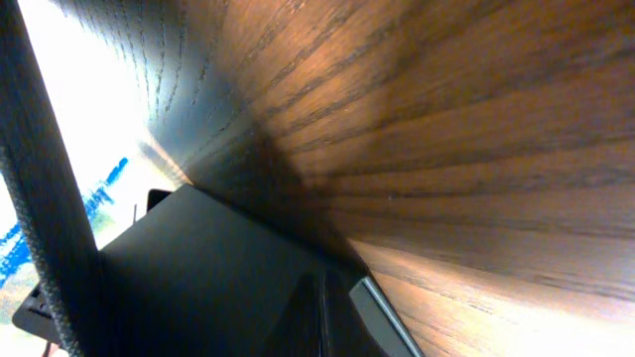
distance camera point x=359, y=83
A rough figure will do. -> 0.05 meters
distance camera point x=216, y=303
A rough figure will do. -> 0.13 meters
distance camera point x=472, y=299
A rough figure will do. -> 0.07 meters
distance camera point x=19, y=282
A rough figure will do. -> 0.94 meters
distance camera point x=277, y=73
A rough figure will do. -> 0.06 meters
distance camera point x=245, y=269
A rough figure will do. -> 0.14 meters
